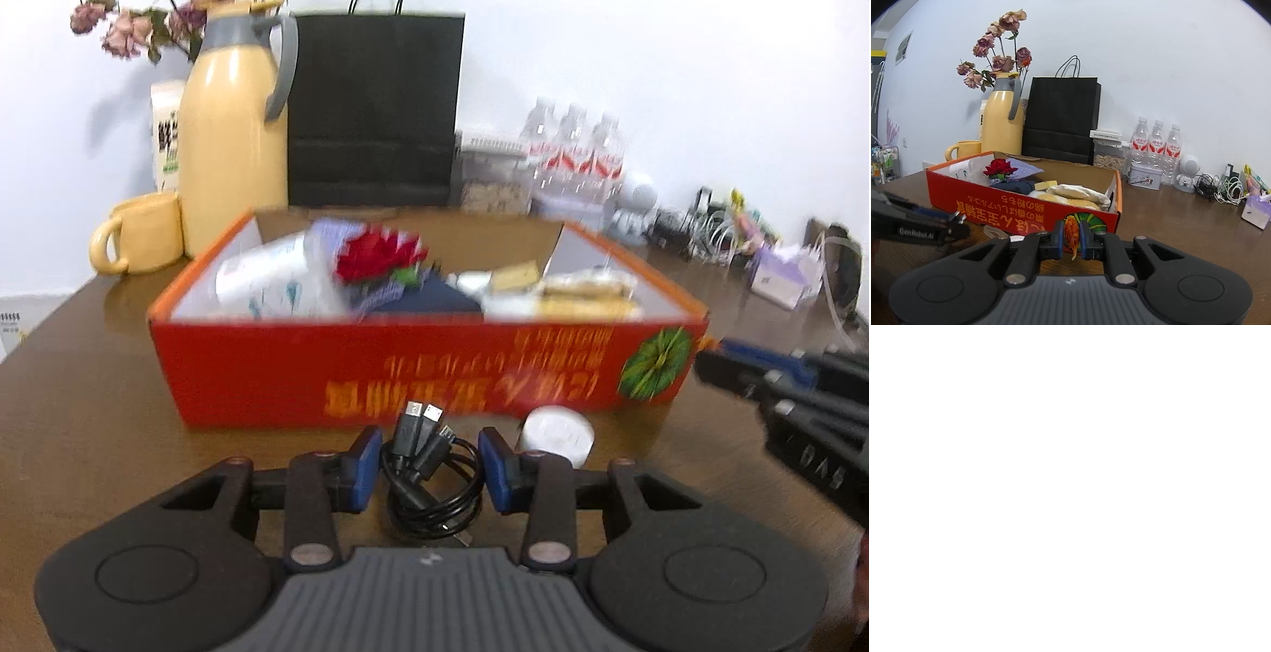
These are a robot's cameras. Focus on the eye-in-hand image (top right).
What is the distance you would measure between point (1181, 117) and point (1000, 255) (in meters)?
0.726

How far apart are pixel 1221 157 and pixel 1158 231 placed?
21.28 inches

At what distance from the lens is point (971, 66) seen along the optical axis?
596 millimetres

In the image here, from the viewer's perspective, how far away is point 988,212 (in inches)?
9.44

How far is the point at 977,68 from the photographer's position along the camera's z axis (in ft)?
2.479

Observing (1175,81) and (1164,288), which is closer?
(1164,288)

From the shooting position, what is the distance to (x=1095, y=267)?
0.680ft

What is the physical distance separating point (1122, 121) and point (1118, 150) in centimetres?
16.5

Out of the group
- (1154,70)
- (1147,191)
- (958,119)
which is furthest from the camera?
(958,119)

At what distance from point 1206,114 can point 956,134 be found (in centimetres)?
122.9

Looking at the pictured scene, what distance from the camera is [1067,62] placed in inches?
25.26

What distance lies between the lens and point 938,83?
0.857 meters

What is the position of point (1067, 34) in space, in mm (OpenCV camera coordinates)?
(-17, -611, 605)

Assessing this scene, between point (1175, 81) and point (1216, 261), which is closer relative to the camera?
point (1216, 261)

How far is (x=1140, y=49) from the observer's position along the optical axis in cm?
54.9

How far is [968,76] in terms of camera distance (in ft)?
1.720

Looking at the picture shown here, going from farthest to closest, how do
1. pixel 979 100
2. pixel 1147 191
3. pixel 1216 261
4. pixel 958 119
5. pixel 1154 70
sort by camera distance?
1. pixel 958 119
2. pixel 979 100
3. pixel 1154 70
4. pixel 1147 191
5. pixel 1216 261

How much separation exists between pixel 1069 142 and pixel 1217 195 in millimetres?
573

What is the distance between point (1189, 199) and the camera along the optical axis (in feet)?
1.642

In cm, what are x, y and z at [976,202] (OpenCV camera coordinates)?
(-13.6, 3.2, 24.0)

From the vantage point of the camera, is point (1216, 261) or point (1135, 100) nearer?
point (1216, 261)

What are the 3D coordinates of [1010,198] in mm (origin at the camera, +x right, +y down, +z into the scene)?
(-76, 22, 222)

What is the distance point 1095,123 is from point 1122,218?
37.3 cm
